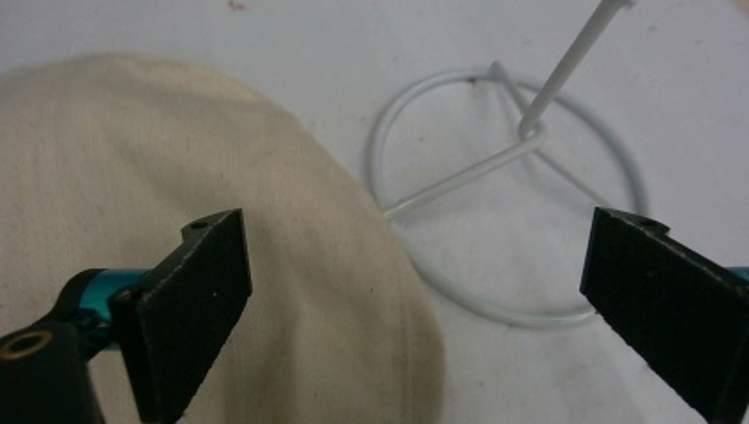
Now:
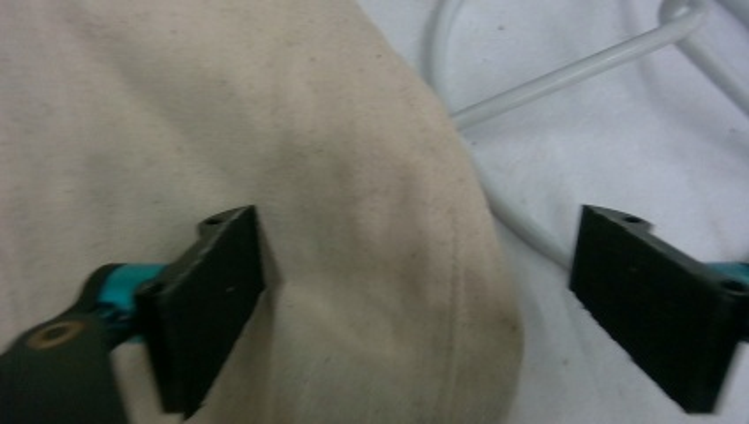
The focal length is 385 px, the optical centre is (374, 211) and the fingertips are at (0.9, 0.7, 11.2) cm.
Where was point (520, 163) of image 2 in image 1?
[440, 238]
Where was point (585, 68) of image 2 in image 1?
[480, 168]
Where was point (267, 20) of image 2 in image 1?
[252, 140]
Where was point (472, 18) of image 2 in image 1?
[400, 133]
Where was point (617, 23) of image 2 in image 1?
[506, 130]
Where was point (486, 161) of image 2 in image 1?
[415, 239]
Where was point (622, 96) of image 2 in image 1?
[511, 183]
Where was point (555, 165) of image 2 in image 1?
[466, 237]
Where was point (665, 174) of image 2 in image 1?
[545, 238]
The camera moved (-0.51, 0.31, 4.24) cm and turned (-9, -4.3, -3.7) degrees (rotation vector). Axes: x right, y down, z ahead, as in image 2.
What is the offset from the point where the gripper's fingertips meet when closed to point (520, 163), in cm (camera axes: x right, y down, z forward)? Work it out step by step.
Same point in image 1: (440, 238)
Lens distortion: small
Without the rotation = (440, 238) rotated by (9, 4.3, 3.7) degrees = (470, 183)
Parallax in x = 470 - 520 = -50 px
Pixels from centre = 470 - 374 = 96 px
Depth = (focal length * move right - pixels from centre * move ahead) / parallax = (385 * (-0.51) - 96 * 4.24) / (-50) = (-196.35 - 407.04) / (-50) = -603.39 / (-50) = 12.1 cm
Right of the camera = (x - centre x) * depth / focal length = (520 - 374) * 12.1 / 385 = 4.6 cm
Down from the camera = (y - centre y) * depth / focal length = (163 - 211) * 12.1 / 385 = -1.5 cm
Offset = (right, down, depth) - fingertips = (4.6, -1.5, 12.1) - (0.9, 0.7, 11.2) = (3.7, -2.2, 0.9) cm
If I closed now, would that point be between the fingertips? no
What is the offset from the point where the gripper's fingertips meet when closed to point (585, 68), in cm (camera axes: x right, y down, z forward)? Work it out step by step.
Same point in image 1: (480, 168)
Lens distortion: small
Without the rotation = (480, 168) rotated by (9, 4.3, 3.7) degrees = (520, 112)
Parallax in x = 520 - 585 = -65 px
Pixels from centre = 520 - 374 = 146 px
Depth = (focal length * move right - pixels from centre * move ahead) / parallax = (385 * (-0.51) - 146 * 4.24) / (-65) = (-196.35 - 619.04) / (-65) = -815.39 / (-65) = 12.5 cm
Right of the camera = (x - centre x) * depth / focal length = (585 - 374) * 12.5 / 385 = 6.9 cm
Down from the camera = (y - centre y) * depth / focal length = (68 - 211) * 12.5 / 385 = -4.6 cm
Offset = (right, down, depth) - fingertips = (6.9, -4.6, 12.5) - (0.9, 0.7, 11.2) = (6.0, -5.3, 1.3) cm
If I closed now, would that point be between the fingertips? no
